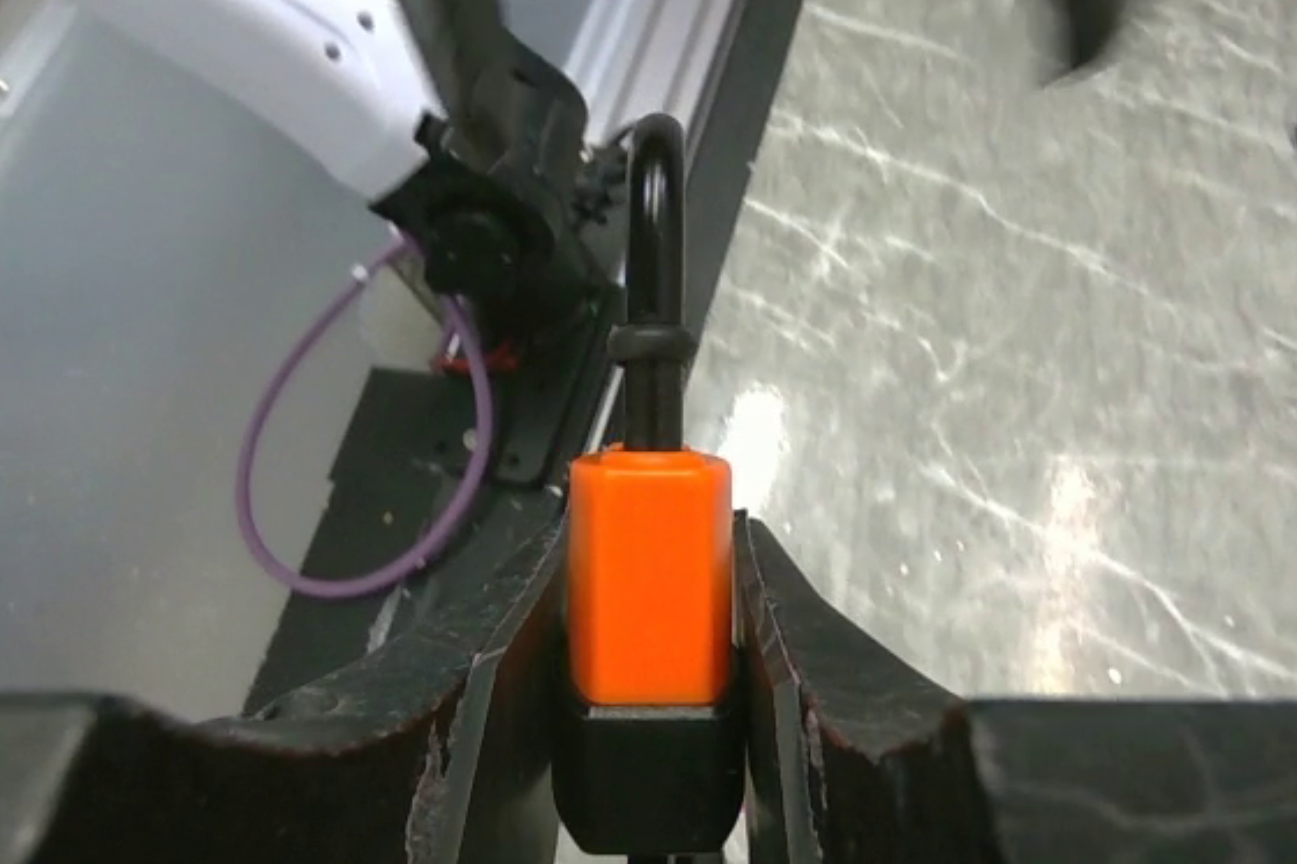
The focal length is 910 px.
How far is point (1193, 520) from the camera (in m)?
0.37
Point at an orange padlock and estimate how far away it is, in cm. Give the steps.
Position in the image: (649, 573)
Opposite edges: (649, 452), (649, 705)
Span in pixels = 705 − 452 = 253 px
Real span ≈ 2.7 cm
Distance from the camera = focal length × real span ÷ span in pixels = 910 × 2.7 ÷ 253 = 9.7 cm
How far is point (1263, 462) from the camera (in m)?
0.38
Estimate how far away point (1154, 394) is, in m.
0.40
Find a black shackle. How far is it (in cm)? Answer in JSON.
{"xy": [654, 225], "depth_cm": 11.2}
